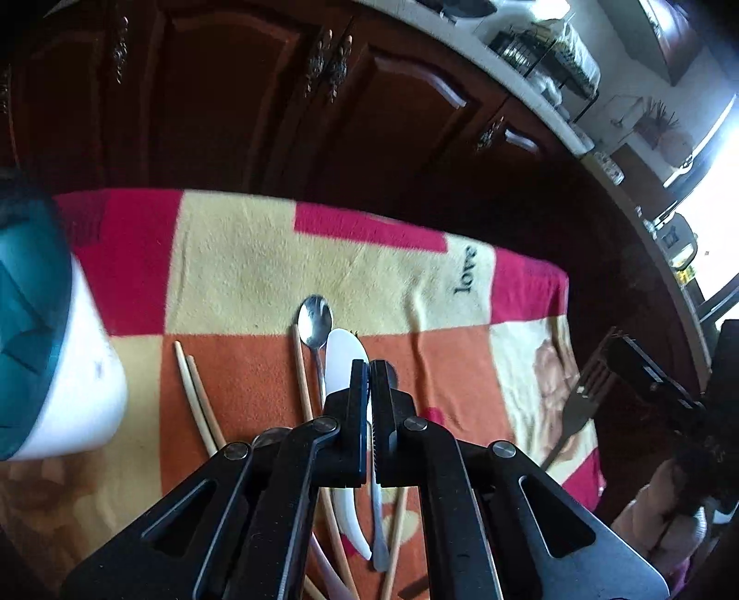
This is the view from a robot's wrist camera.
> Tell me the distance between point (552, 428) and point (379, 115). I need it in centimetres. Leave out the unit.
65.7
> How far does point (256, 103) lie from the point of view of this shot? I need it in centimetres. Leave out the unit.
43.2
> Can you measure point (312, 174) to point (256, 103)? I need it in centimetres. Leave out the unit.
23.4
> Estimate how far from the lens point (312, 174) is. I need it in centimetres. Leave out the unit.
63.2
